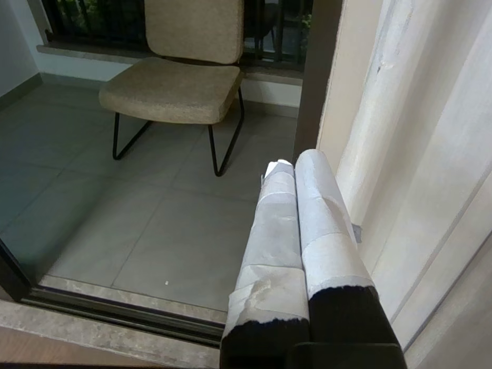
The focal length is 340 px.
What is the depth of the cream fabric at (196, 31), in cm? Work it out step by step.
Actual span ~ 51.7 cm
Endpoints: (146, 31), (242, 31)
Span in pixels = 242 - 146 = 96 px
Distance = focal length * actual span / span in pixels = 340 * 51.7 / 96 = 183.1 cm
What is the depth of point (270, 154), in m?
1.848
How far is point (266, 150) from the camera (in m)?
1.889
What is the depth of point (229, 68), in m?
1.789
